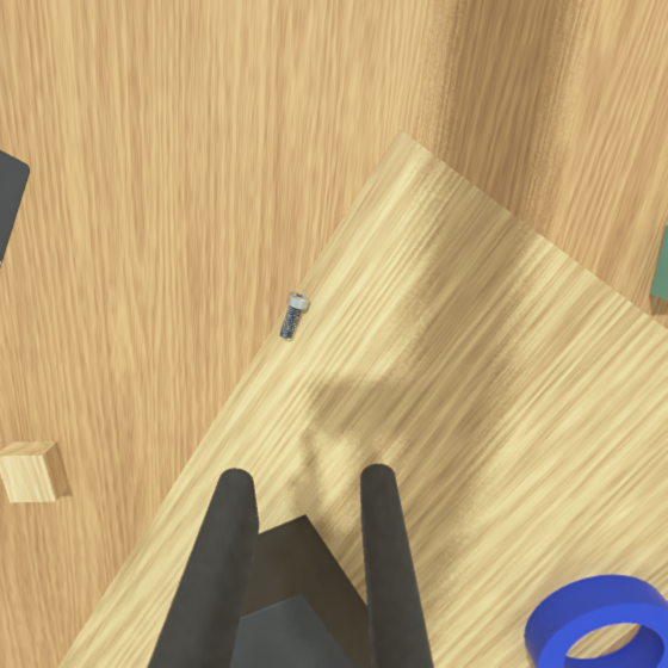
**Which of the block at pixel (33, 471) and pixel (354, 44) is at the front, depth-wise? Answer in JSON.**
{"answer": "pixel (354, 44)"}

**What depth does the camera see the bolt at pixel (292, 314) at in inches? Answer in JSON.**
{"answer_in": 9}

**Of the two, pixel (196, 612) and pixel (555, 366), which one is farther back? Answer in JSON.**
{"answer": "pixel (555, 366)"}

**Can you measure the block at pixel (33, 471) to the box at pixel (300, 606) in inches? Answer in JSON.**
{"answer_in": 7}

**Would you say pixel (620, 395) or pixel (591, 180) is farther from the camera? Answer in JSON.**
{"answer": "pixel (620, 395)"}

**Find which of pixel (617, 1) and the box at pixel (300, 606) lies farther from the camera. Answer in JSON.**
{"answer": "box at pixel (300, 606)"}

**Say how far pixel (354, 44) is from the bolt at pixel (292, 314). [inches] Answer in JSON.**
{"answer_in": 5}

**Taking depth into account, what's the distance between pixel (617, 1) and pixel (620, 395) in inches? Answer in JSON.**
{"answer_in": 8}

